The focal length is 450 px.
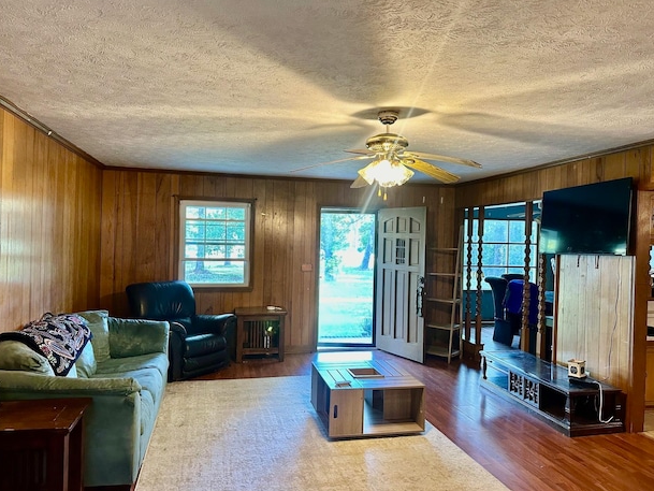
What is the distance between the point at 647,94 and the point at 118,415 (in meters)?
3.49

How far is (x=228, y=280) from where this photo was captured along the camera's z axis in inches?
240

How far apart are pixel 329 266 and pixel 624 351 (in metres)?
4.75

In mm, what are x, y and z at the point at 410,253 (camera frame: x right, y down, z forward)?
(1126, 102, 6098)

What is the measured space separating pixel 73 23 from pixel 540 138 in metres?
3.28

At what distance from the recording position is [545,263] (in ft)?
15.9

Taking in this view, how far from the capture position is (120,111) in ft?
10.4

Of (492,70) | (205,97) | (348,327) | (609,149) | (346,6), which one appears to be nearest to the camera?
(346,6)

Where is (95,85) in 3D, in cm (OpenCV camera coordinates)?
(-134, -92, 264)

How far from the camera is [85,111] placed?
3.18 meters

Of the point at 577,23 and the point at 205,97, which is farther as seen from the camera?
the point at 205,97

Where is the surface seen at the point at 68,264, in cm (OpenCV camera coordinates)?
(-250, 19, 441)

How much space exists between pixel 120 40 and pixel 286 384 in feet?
12.2

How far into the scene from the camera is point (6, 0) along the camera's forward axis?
1695 millimetres

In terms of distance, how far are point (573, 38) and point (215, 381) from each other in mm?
4366

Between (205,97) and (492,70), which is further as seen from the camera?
(205,97)

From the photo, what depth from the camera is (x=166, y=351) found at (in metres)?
4.36

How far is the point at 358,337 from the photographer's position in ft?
23.8

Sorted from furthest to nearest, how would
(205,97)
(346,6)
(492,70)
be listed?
(205,97) → (492,70) → (346,6)

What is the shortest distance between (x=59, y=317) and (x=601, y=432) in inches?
177

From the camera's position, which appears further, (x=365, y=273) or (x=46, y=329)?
(x=365, y=273)

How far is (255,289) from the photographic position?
616 centimetres

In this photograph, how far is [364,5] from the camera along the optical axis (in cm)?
167
